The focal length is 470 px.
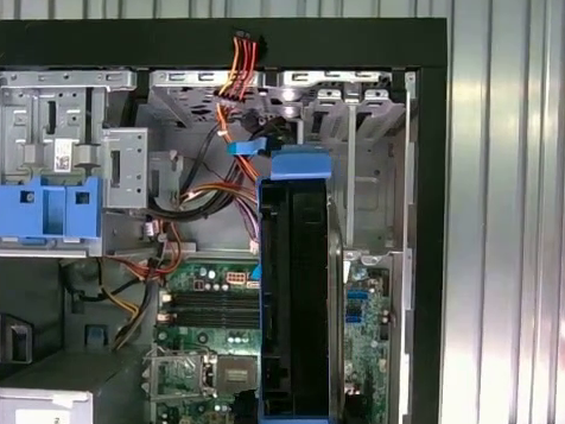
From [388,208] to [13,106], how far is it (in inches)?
14.18

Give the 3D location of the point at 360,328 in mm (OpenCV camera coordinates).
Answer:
(81, 121, 483)

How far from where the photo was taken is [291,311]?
0.132m

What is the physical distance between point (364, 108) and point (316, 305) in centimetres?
27.9

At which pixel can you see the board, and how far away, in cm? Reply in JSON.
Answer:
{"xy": [203, 339], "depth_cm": 48.7}

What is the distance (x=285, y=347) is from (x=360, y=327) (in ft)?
1.215

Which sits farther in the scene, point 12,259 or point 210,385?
point 210,385

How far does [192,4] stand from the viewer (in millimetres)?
527

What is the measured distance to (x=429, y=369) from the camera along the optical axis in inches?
12.98

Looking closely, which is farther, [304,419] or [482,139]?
[482,139]

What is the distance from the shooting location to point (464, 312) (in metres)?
0.503

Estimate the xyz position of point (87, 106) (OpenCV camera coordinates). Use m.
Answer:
(-0.148, -0.080, 0.355)

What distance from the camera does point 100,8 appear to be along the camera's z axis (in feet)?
1.726

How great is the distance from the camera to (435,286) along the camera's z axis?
1.089ft

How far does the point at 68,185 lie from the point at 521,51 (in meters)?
0.473

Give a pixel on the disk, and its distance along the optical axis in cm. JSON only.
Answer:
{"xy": [296, 304], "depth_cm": 13.2}

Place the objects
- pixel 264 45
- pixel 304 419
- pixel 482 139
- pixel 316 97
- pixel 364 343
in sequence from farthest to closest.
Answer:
pixel 482 139 > pixel 364 343 > pixel 316 97 > pixel 264 45 > pixel 304 419

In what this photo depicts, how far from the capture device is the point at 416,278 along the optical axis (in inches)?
13.10

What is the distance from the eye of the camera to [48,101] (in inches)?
14.06
